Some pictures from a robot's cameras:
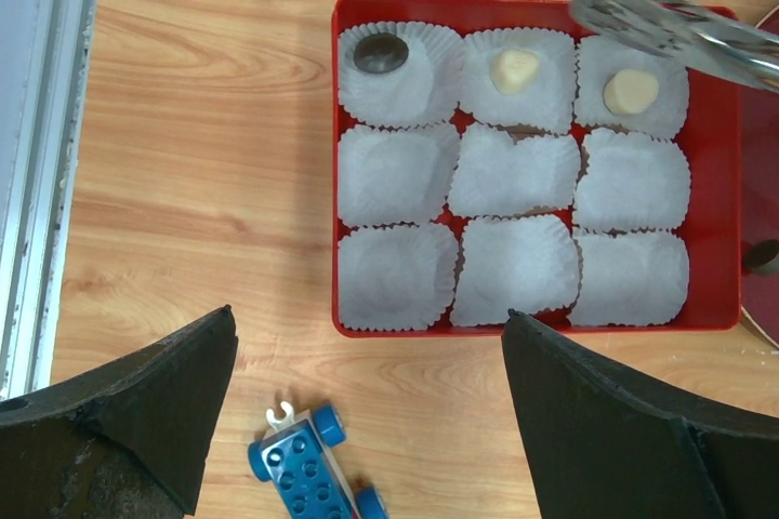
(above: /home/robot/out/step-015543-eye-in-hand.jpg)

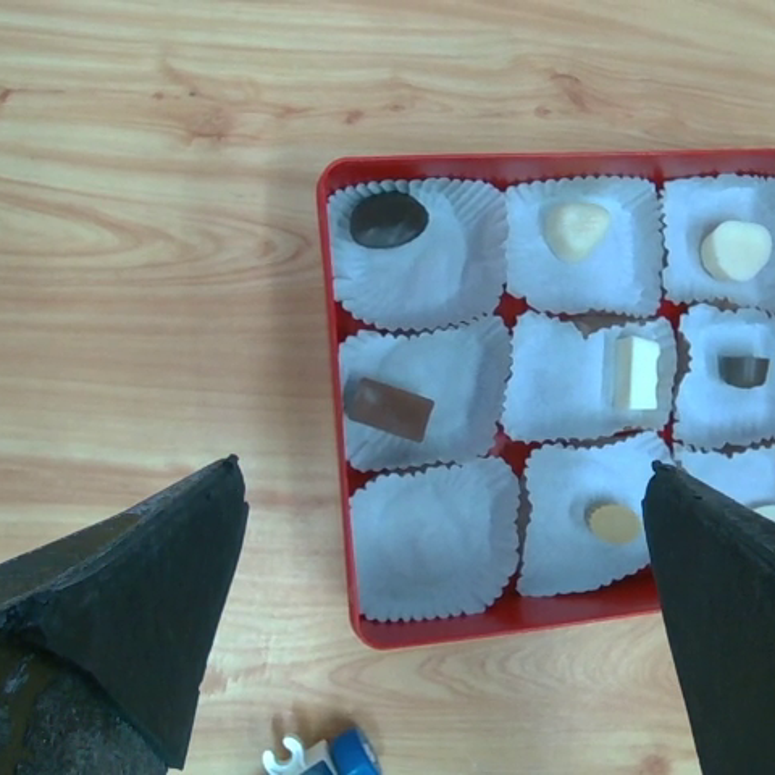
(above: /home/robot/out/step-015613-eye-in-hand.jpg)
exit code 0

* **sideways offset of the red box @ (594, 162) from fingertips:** 68 mm right
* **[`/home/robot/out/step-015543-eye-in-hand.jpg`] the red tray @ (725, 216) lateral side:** right
